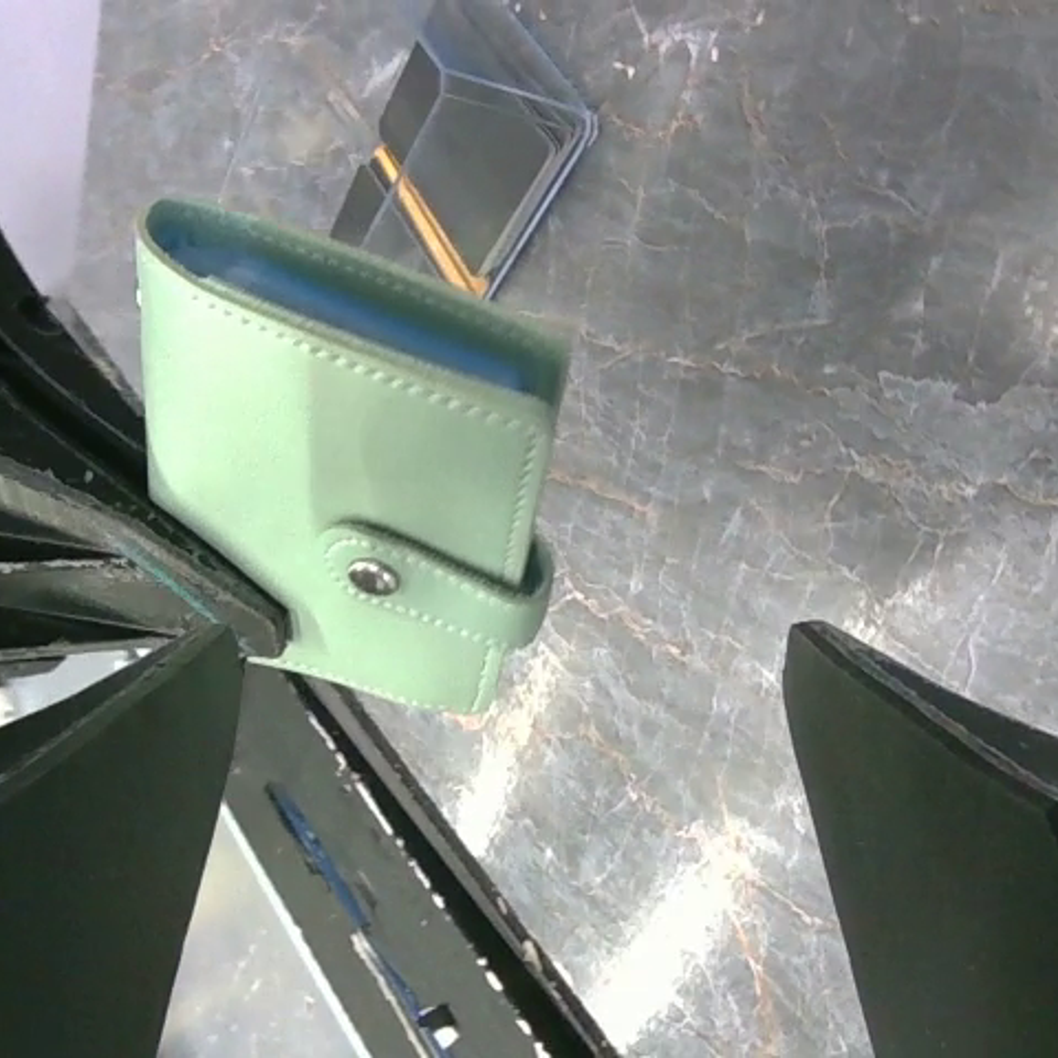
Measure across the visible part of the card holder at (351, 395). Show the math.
Real span ≈ 7.3 cm
Edge pixels: (147, 409), (535, 520)
Span in the image = √((535 − 147)² + (520 − 409)²) = 404 px
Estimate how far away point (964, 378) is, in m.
0.224
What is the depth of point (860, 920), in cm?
11.8
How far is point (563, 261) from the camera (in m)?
0.319
